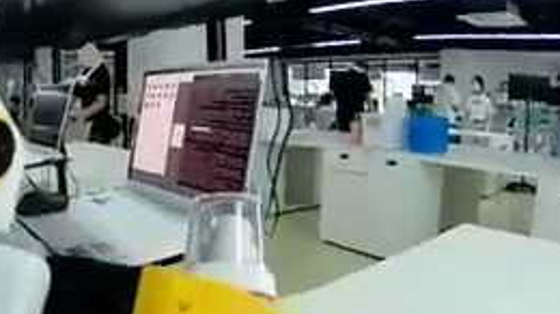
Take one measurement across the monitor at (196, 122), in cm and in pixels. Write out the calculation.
Real span ~ 21.2 cm
Edges: (186, 195), (205, 67)
Span in the image = sqrt((205 - 186)**2 + (195 - 67)**2) = 129 px
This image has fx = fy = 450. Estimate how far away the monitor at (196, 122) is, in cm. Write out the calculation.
Distance from the camera = focal length * real span / span in the image = 450 * 21.2 / 129 = 74.0 cm
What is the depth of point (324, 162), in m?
3.205
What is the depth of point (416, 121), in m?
2.825
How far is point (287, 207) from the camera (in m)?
4.190
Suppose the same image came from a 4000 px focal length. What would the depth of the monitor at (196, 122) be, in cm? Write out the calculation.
Distance from the camera = focal length * real span / span in the image = 4000 * 21.2 / 129 = 657.4 cm
